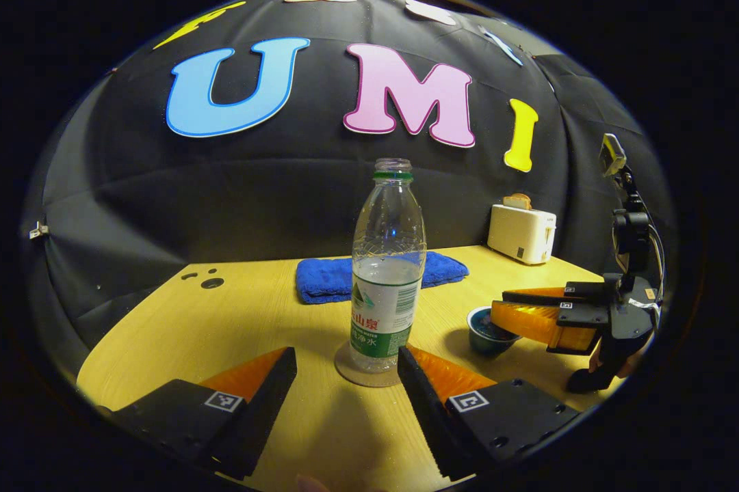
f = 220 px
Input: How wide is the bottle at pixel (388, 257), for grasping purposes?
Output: 0.056m
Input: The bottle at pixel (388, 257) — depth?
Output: 0.159m
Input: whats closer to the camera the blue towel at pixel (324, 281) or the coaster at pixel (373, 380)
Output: the coaster
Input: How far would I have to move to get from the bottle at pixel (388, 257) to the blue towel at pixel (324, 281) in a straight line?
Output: 0.248m
